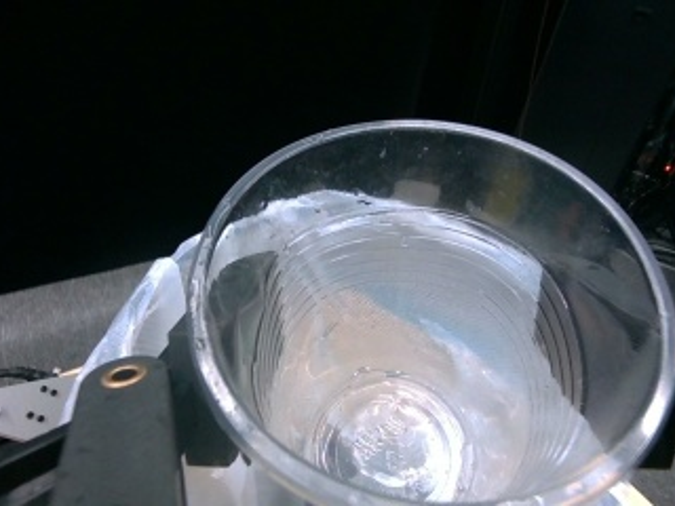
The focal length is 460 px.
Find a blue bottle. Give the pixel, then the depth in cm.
Not in frame
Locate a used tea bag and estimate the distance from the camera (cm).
Not in frame
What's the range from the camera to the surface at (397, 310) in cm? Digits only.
15.7
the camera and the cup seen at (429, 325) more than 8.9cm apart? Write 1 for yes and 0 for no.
1
